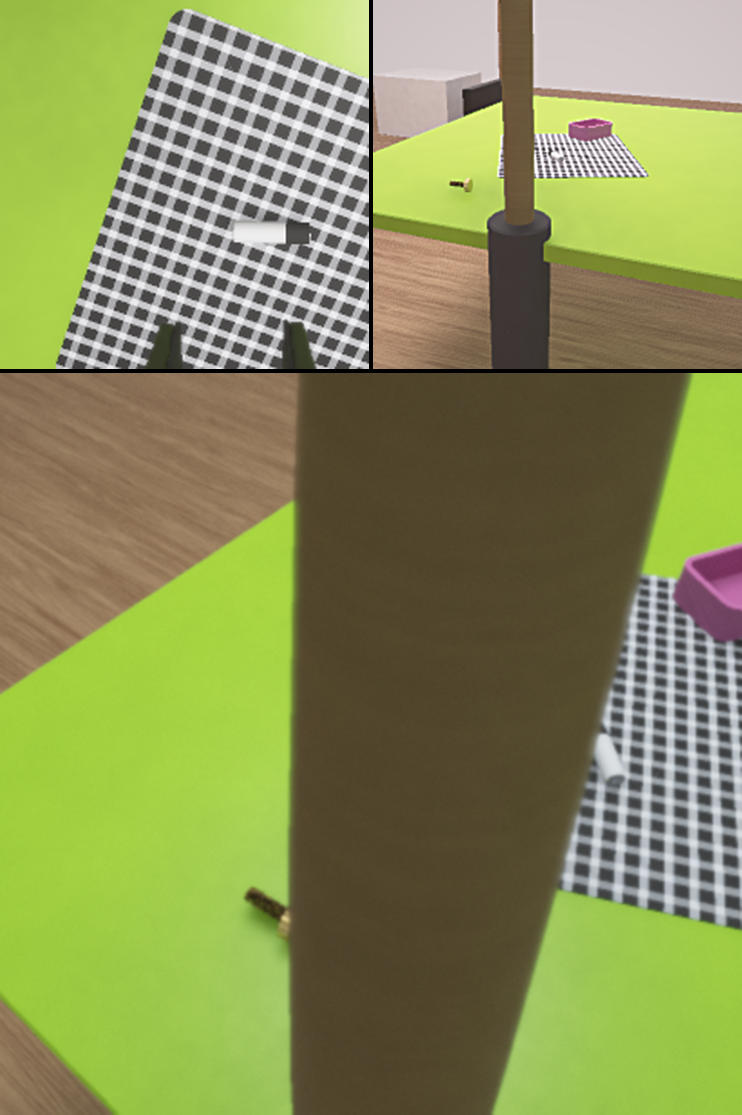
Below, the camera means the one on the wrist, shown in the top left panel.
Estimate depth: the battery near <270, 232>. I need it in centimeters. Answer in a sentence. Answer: The distance between the lens and the battery near <270, 232> is 37.7 centimeters.
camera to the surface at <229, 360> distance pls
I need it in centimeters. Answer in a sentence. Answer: The camera is separated from the surface at <229, 360> by 43.4 centimeters.
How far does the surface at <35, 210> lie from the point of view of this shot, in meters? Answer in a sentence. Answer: The surface at <35, 210> appears at a camera distance of 0.421 meters.
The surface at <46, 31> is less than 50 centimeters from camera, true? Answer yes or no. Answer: Yes.
